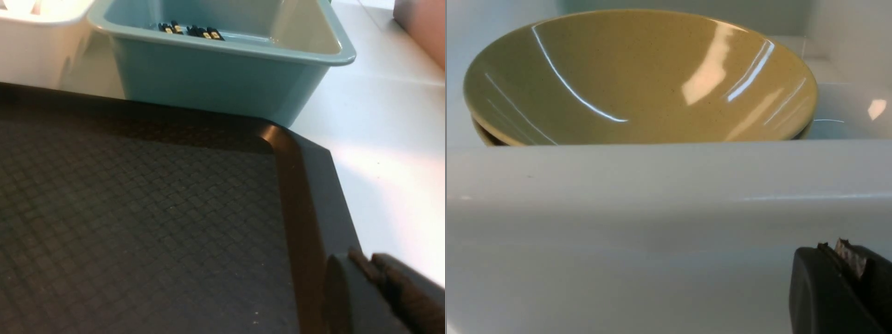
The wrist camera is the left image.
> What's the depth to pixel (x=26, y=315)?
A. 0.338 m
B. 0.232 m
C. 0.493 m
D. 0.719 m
B
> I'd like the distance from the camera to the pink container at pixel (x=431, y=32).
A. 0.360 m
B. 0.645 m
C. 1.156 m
B
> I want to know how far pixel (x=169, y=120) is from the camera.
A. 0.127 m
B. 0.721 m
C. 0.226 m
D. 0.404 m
D
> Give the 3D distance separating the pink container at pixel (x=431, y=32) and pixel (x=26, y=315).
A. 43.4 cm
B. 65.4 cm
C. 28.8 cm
B
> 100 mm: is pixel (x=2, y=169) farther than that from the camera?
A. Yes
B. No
A
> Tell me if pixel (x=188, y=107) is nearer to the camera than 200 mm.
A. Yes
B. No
B
